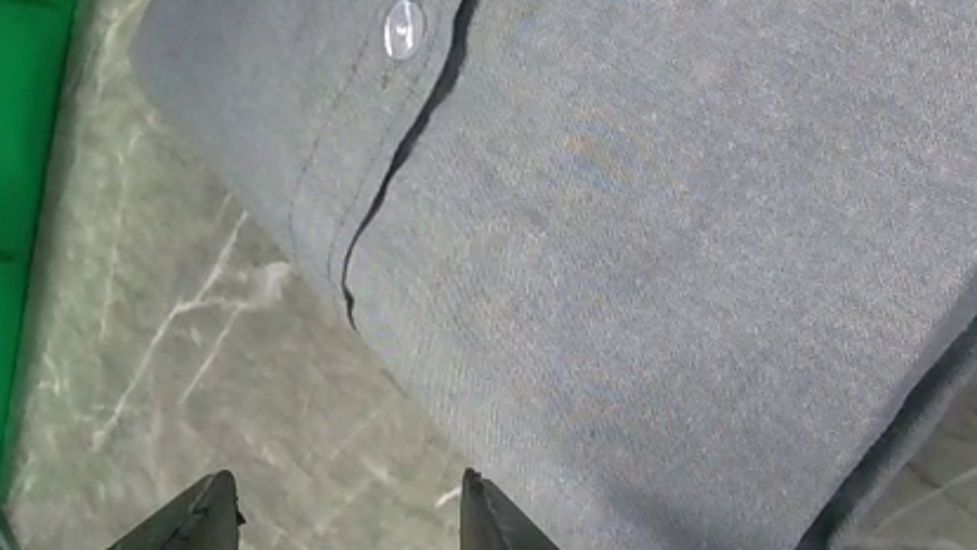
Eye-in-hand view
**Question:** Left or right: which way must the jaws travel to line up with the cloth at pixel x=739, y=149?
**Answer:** right

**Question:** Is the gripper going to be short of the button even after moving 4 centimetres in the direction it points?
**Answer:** Yes

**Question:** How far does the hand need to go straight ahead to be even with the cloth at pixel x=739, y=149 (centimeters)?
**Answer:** 4.2

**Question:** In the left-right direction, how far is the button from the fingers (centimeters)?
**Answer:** right by 1.0

